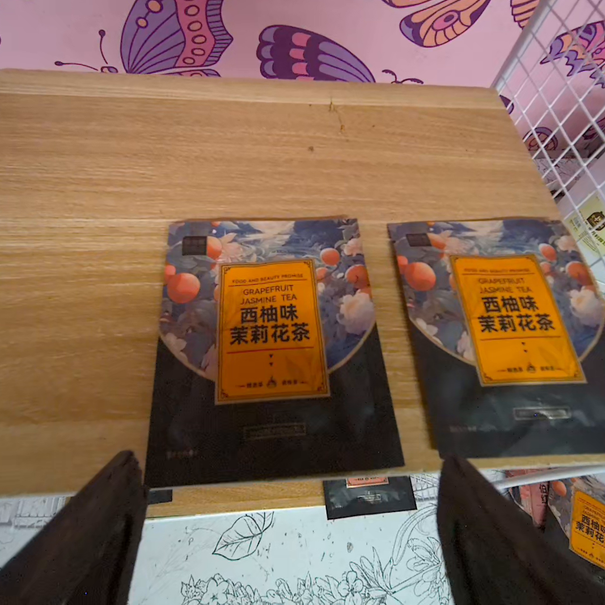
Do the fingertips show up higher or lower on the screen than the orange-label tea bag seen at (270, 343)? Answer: Lower.
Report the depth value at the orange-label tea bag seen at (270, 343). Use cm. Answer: Roughly 14 cm.
